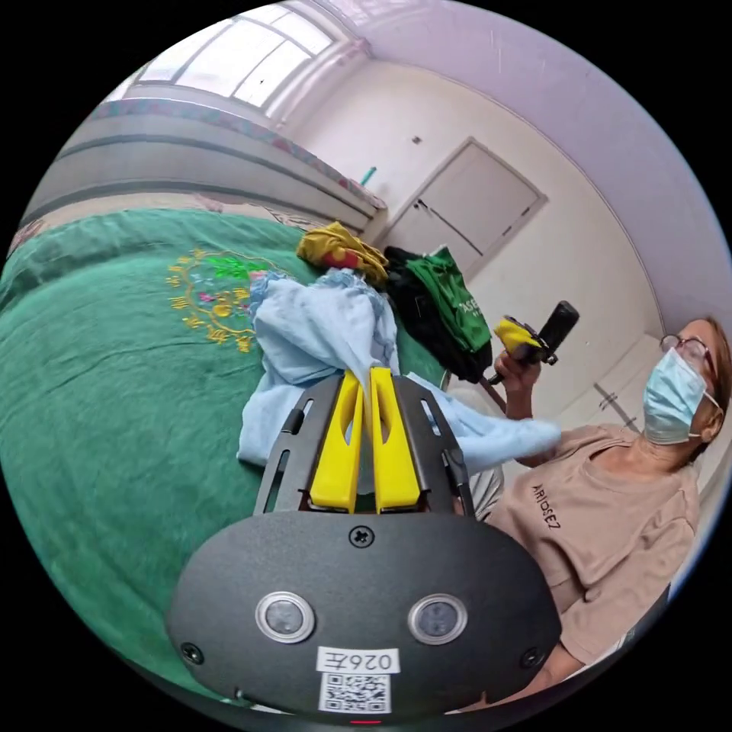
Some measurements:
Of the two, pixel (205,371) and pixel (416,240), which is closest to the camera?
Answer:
pixel (205,371)
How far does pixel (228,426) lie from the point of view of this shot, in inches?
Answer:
It's about 11.1 inches away.
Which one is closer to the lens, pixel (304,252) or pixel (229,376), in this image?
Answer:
Pixel (229,376) is nearer.
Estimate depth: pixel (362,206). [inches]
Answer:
It's roughly 97.1 inches from the lens.
